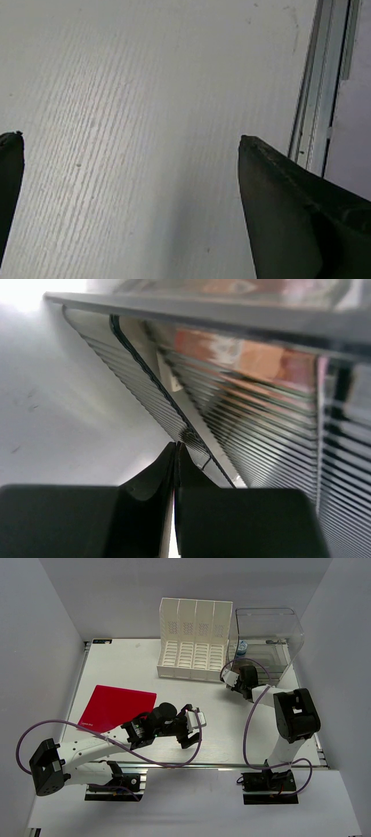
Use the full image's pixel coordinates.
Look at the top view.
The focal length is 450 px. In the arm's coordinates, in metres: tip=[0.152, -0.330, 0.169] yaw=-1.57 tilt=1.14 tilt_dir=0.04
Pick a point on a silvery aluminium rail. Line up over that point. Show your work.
Silvery aluminium rail: at (332, 46)
Where the gripper would land: (158, 178)
Error right in the image: about 0.122 m
Error up in the image: about 0.089 m
Image right, in the arm's axes = (cos(yaw), sin(yaw)) = (cos(-1.57), sin(-1.57)) = (0.001, -1.000)
Image up, in the arm's axes = (-sin(yaw), cos(yaw)) = (1.000, 0.001)
Move = error right * image right + error up * image up = 0.122 * (0.001, -1.000) + 0.089 * (1.000, 0.001) = (0.089, -0.122) m
Goal = tip + move = (0.152, -0.330) + (0.089, -0.122) = (0.241, -0.452) m
Distance to move = sqrt(0.089^2 + (-0.122)^2) = 0.151 m
Lined up already (within 0.02 m)? 0.151 >= 0.02, so no
